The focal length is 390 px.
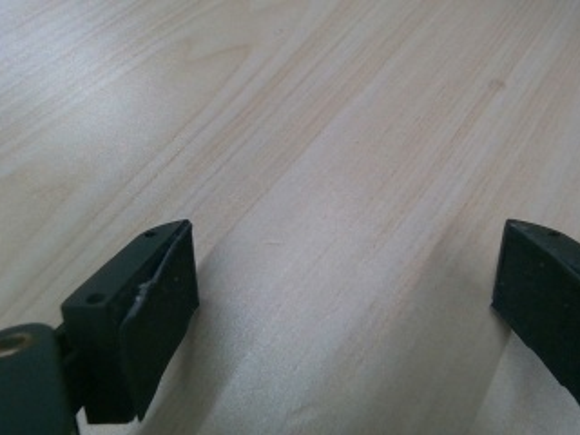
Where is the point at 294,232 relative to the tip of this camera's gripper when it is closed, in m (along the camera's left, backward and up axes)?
(0.014, -0.002, 0.003)

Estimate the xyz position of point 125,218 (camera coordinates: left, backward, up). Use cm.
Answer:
(4.8, -11.8, 0.0)

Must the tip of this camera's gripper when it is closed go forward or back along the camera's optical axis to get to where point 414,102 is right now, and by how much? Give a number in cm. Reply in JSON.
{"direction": "forward", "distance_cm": 2.4}

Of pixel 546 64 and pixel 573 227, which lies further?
pixel 546 64

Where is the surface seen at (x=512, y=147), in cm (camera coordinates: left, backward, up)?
(-7.3, -12.6, 2.3)

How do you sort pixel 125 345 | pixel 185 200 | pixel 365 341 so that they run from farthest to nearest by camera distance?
1. pixel 185 200
2. pixel 365 341
3. pixel 125 345

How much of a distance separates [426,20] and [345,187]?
0.089 meters

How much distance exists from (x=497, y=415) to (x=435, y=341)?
21 millimetres

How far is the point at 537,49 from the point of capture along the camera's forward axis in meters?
0.147

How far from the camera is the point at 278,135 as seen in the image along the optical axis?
0.433ft

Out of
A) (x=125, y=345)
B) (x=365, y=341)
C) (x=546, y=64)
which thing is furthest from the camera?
(x=546, y=64)

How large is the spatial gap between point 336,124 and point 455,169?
4.2cm

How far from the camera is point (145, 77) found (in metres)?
0.147

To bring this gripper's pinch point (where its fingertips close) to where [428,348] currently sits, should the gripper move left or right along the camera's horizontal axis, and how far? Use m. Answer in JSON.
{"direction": "right", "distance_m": 0.020}

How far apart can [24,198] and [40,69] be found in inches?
2.30

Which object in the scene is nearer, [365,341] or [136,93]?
[365,341]

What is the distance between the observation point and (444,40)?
152 mm

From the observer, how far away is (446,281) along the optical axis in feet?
0.346

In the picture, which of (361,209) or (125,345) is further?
(361,209)

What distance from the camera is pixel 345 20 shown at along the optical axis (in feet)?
0.522

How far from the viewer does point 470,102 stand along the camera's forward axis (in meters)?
0.136

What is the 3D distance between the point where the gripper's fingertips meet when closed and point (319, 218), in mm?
10

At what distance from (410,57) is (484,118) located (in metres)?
0.038

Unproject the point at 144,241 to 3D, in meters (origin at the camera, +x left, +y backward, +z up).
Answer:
(0.029, -0.081, -0.005)

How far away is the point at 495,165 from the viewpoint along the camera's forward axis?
0.122 metres

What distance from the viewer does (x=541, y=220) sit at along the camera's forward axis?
4.44 inches

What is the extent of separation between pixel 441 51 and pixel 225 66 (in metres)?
0.083
